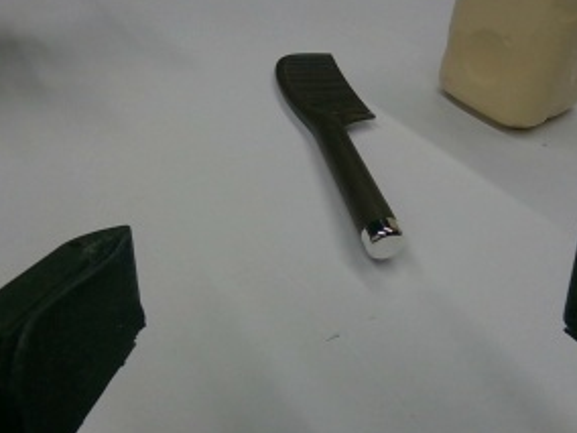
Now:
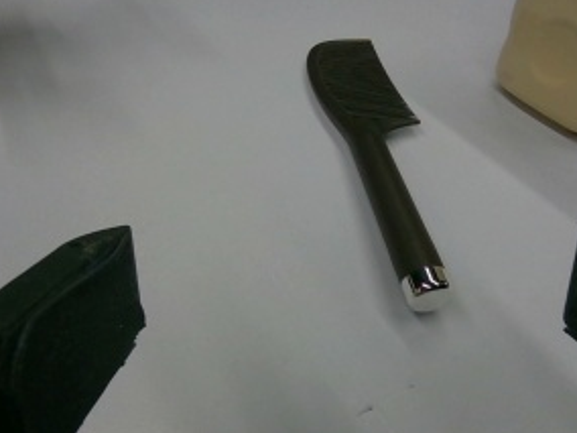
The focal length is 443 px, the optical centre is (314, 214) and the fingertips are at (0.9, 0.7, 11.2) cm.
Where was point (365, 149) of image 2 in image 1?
[328, 135]
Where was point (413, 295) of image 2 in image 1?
[371, 243]
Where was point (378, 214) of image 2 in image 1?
[340, 184]
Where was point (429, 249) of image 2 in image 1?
[383, 205]
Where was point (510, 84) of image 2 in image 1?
[451, 87]
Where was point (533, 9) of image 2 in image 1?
[465, 22]
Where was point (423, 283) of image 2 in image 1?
[379, 231]
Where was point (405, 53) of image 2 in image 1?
[363, 66]
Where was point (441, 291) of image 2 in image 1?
[395, 238]
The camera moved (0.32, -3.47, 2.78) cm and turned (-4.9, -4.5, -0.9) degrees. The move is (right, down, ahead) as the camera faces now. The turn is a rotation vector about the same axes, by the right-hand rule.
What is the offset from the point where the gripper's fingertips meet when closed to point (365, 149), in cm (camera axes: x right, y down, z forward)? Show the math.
Same point in image 1: (328, 135)
Lens distortion: small
Corrected for the turn = (328, 135) rotated by (4.9, 4.5, 0.9) degrees = (365, 95)
Disparity in y = 95 - 149 = -54 px
Pixels from centre = 95 - 214 = -119 px
Depth = (focal length * move down - pixels from centre * move ahead) / disparity = (443 * (-3.47) - (-119) * 2.78) / (-54) = (-1537.21 - (-330.82)) / (-54) = -1206.39 / (-54) = 22.3 cm
Right of the camera = (x - centre x) * depth / focal length = (365 - 314) * 22.3 / 443 = 2.6 cm
Down from the camera = (y - centre y) * depth / focal length = (149 - 214) * 22.3 / 443 = -3.3 cm
From the fingertips = (right, down, depth) - fingertips = (2.6, -3.3, 22.3) - (0.9, 0.7, 11.2) = (1.7, -4.0, 11.1) cm
If I closed now, would that point be between the fingertips? no
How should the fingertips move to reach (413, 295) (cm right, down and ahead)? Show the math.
Same point in image 1: (371, 243)
Lens distortion: small
Corrected for the turn = (371, 243) rotated by (4.9, 4.5, 0.9) degrees = (406, 206)
Disparity in y = 206 - 295 = -89 px
Pixels from centre = 206 - 214 = -8 px
Depth = (focal length * move down - pixels from centre * move ahead) / disparity = (443 * (-3.47) - (-8) * 2.78) / (-89) = (-1537.21 - (-22.24)) / (-89) = -1514.97 / (-89) = 17.0 cm
Right of the camera = (x - centre x) * depth / focal length = (413 - 314) * 17.0 / 443 = 3.8 cm
Down from the camera = (y - centre y) * depth / focal length = (295 - 214) * 17.0 / 443 = 3.1 cm
From the fingertips = (right, down, depth) - fingertips = (3.8, 3.1, 17.0) - (0.9, 0.7, 11.2) = (2.9, 2.4, 5.8) cm
If I closed now, would that point be between the fingertips? no
